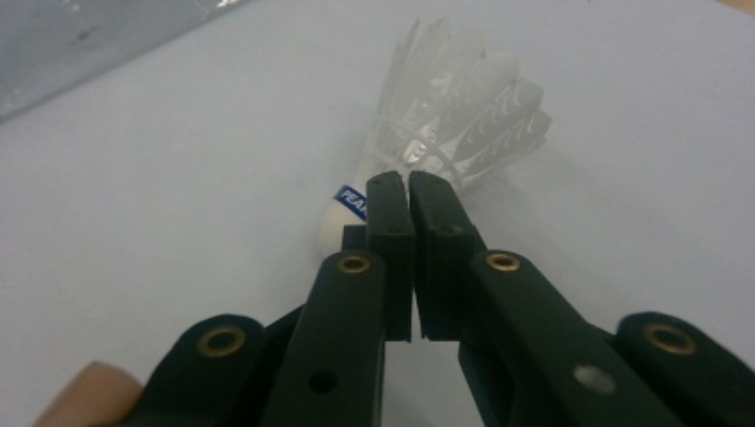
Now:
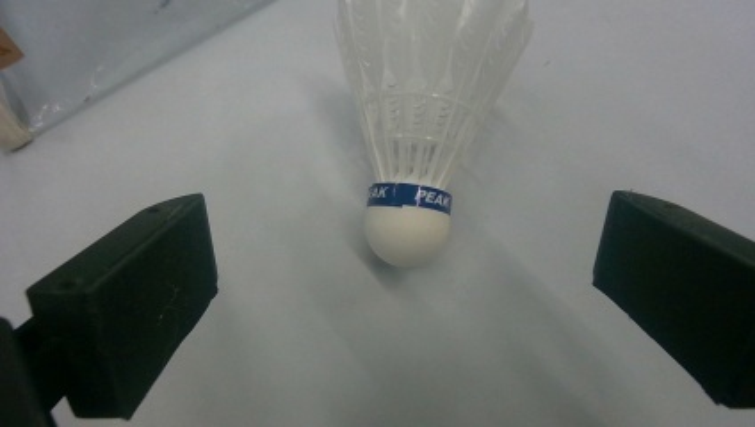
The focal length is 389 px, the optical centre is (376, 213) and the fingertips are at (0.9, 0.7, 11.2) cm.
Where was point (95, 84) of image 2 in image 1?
[9, 103]
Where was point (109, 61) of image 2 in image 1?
[24, 85]
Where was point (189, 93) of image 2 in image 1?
[101, 110]
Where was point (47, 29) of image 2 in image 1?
out of view
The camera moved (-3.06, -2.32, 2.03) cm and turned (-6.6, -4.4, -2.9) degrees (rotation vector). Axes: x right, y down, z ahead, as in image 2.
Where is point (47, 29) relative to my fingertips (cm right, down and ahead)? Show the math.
Same point in image 1: out of view, so can't triangulate
Depth ≈ 18.1 cm
Right of the camera ≈ -15.5 cm
Down from the camera ≈ -8.7 cm
Offset = (right, down, depth) − fingertips = (-15.5, -8.7, 18.1) − (0.9, 0.7, 11.2) = (-16.4, -9.4, 6.9) cm
Between the fingers? no
